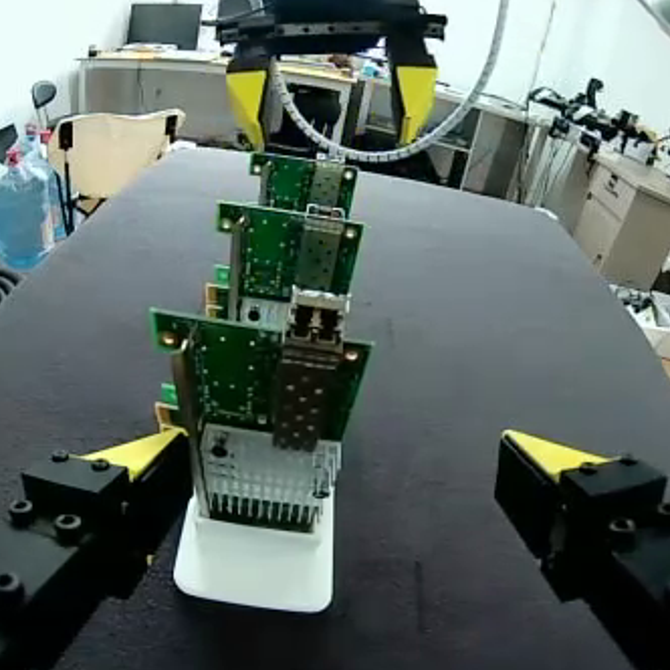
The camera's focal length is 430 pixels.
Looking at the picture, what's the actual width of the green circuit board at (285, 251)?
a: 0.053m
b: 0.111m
a: 0.053m
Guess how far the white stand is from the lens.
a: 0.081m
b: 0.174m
b: 0.174m
